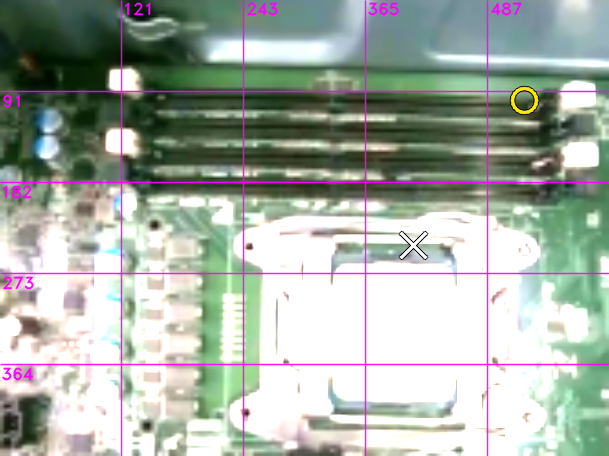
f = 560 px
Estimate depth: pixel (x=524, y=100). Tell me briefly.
The depth is 19.9 cm.
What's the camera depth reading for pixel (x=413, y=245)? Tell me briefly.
Maybe 19.0 cm.
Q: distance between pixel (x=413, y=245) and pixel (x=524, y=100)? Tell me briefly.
It's about 6.5 cm.
